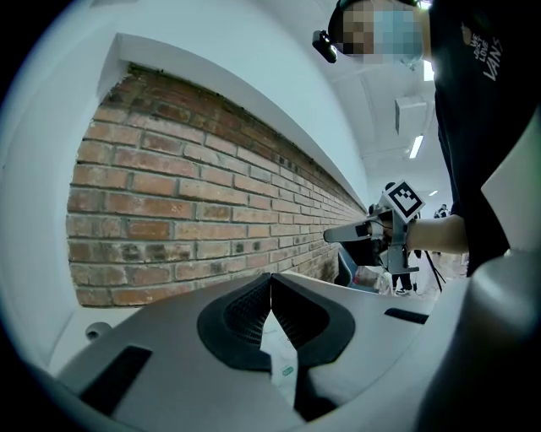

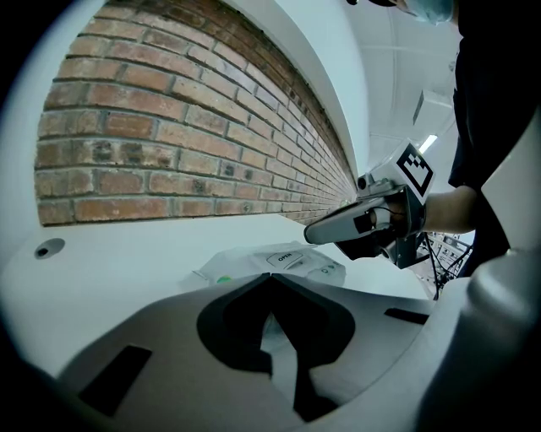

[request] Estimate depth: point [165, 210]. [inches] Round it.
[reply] 10 inches
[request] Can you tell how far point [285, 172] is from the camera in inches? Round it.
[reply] 24 inches
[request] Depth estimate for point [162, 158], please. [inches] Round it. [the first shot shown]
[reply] 11 inches
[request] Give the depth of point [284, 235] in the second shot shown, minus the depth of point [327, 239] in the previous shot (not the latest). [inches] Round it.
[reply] 7 inches
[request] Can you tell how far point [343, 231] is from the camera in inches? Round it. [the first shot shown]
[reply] 8 inches
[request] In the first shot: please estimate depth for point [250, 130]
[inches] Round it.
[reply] 19 inches
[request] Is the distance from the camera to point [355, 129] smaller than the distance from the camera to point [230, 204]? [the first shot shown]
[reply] no
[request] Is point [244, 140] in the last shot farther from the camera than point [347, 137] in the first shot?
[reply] no
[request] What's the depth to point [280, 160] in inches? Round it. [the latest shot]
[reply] 21 inches
